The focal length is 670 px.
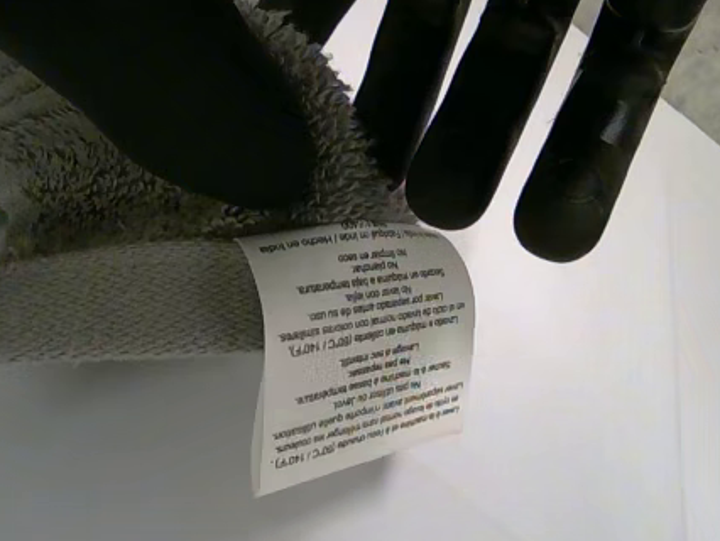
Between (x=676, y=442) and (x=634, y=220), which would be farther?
(x=634, y=220)

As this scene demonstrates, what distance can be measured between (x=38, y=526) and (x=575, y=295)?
0.212 m

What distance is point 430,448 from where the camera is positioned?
0.175 meters

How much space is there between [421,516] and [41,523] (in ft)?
0.278

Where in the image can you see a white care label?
[357, 349]

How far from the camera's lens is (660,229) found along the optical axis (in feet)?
1.221

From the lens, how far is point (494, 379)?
0.679 ft

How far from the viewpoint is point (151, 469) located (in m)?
0.131

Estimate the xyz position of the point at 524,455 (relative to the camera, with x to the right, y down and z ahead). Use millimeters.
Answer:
(47, 53, 194)

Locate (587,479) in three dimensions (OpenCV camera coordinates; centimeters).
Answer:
(6.9, 6.3, 20.4)

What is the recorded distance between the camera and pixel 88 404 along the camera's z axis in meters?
0.132

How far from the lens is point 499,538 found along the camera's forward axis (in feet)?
0.558

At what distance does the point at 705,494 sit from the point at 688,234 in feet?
0.659

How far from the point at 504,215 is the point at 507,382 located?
8.7 centimetres

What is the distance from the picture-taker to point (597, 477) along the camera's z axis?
0.208 m

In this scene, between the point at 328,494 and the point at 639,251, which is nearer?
the point at 328,494

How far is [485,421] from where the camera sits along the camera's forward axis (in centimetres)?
19.4

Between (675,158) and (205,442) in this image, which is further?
(675,158)
